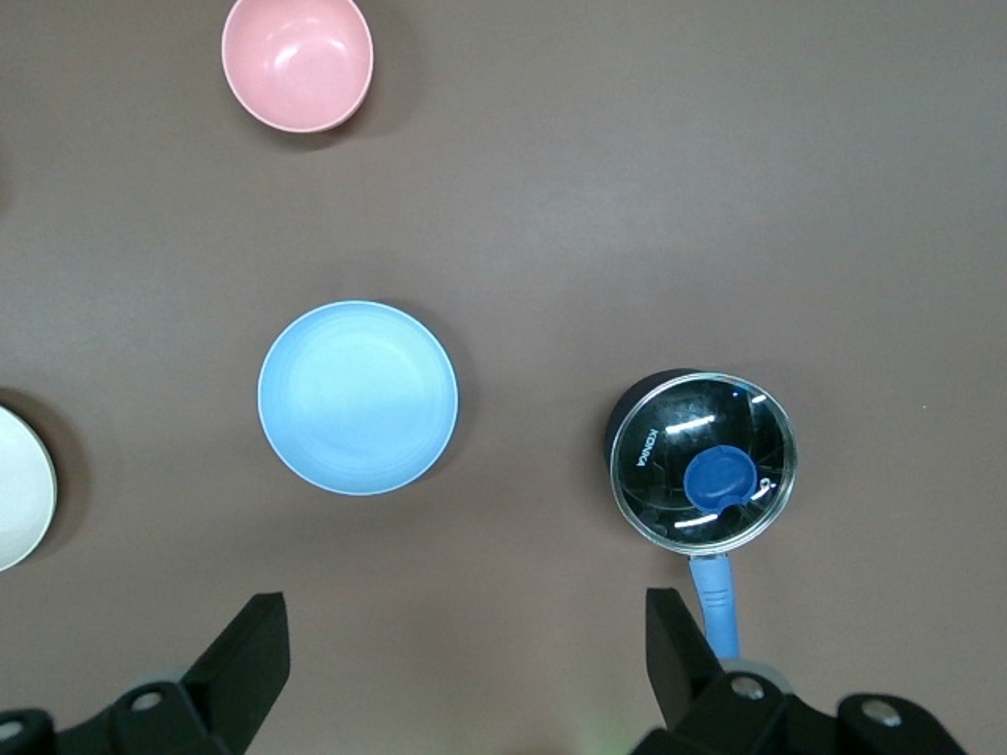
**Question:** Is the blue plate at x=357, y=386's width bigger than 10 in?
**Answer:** Nope

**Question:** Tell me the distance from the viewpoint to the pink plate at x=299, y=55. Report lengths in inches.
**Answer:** It's about 22.8 in away.

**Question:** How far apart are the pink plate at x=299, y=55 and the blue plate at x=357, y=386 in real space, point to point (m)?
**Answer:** The distance is about 0.325 m.

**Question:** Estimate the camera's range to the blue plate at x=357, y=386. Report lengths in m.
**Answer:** Close to 0.631 m.

